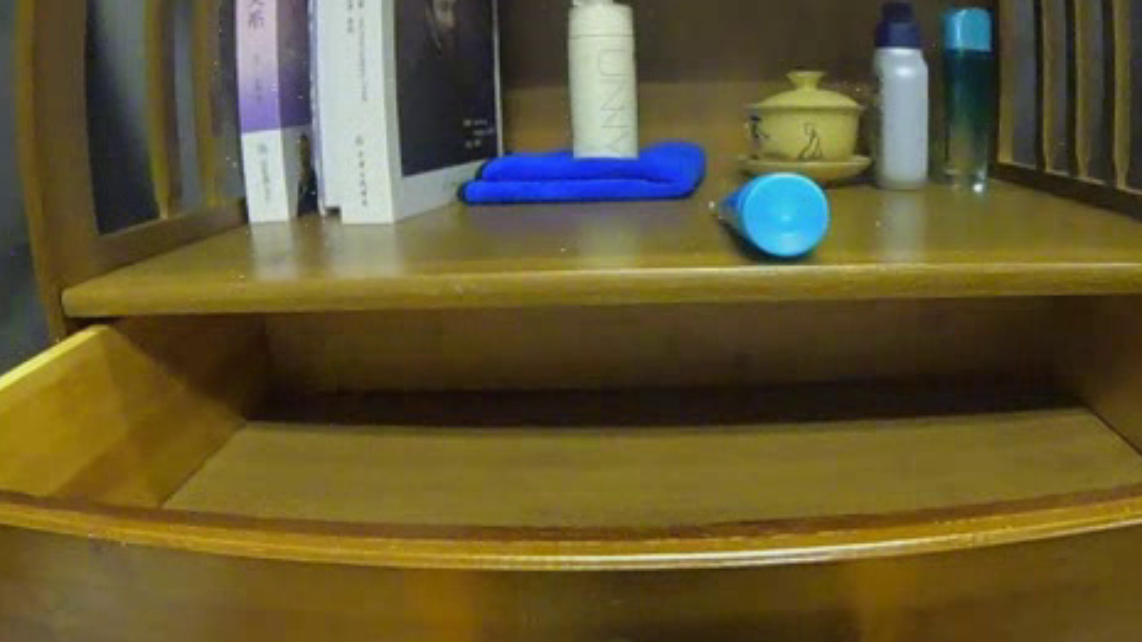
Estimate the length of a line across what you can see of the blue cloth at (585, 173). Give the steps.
Actual size ≈ 14.0 cm
Edges: (475, 178), (704, 168)
Size in the image = √((704 − 475)² + (178 − 168)²) = 229 px
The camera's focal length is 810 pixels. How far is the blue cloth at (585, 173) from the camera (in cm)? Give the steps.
Distance = focal length × actual size ÷ size in the image = 810 × 14.0 ÷ 229 = 49.5 cm
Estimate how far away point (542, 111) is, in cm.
60.7
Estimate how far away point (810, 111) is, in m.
0.48
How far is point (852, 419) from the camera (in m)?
0.42
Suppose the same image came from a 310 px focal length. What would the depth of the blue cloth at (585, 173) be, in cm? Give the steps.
Distance = focal length × actual size ÷ size in the image = 310 × 14.0 ÷ 229 = 19.0 cm
